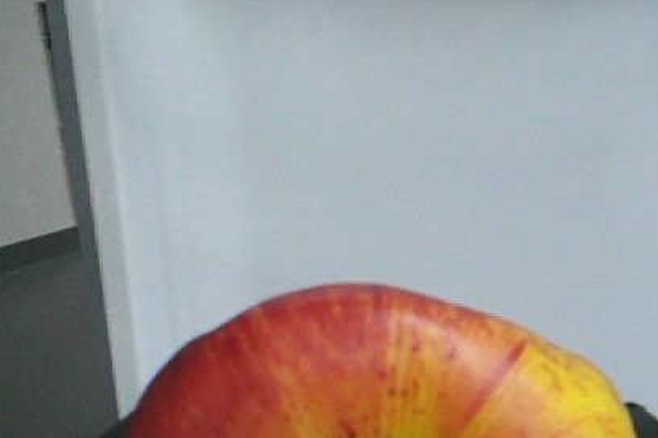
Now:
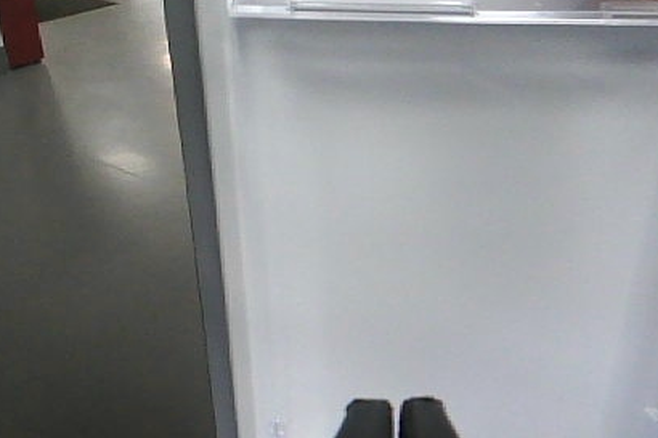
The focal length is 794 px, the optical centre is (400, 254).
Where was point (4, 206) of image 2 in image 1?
[62, 398]
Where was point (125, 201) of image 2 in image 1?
hidden
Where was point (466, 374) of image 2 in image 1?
out of view
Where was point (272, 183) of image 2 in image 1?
out of view
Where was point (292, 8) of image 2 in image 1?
out of view
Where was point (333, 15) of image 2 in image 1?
out of view
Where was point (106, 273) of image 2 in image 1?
out of view
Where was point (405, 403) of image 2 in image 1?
on the gripper
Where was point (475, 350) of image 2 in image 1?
out of view
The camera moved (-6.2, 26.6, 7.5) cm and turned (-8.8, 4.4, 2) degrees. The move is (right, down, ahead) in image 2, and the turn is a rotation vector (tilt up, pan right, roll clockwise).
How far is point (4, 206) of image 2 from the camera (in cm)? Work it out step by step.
In image 1: (62, 398)
Lens distortion: small
Without the rotation = (62, 398) rotated by (8.8, -4.4, -2) degrees = (-3, 290)
Shift in y = 290 − 206 = 84 px
Pixels from centre = 290 − 254 = 36 px
Depth = (focal length × move down − pixels from centre × move ahead) ÷ shift = (794 × 26.6 − 36 × 7.5) ÷ 84 = (21120.4 − 270) ÷ 84 = 20850.4 ÷ 84 = 248.2 cm
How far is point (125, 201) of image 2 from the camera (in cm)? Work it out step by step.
In image 1: hidden, so can't triangulate
Depth by eye ≈ 249.9 cm
